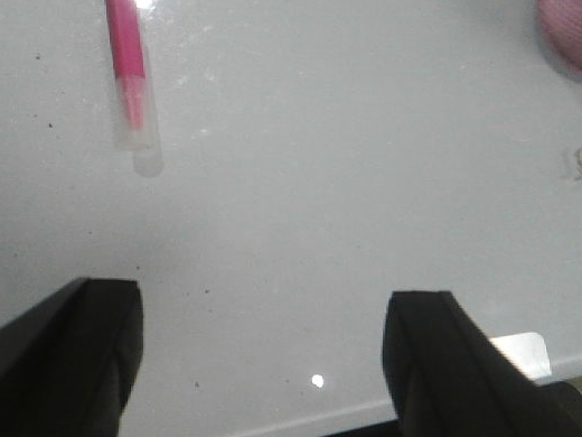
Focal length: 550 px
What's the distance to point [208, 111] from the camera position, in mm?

286 mm

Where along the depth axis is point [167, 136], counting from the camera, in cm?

28.3 cm

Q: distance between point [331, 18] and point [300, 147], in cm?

7.4 cm

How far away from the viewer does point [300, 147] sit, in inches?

11.3 in

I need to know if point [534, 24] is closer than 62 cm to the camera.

yep

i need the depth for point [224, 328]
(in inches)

10.7 in

